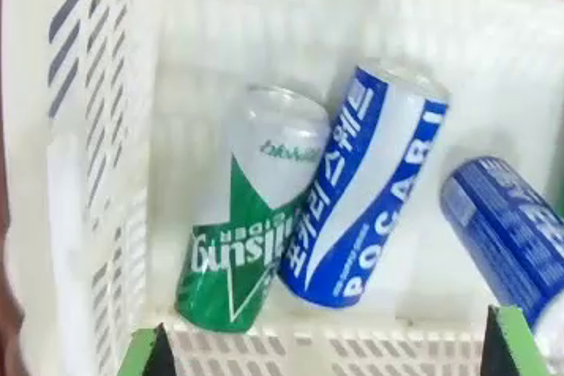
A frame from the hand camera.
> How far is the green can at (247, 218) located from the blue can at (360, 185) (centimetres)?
Roughly 6.7 cm.
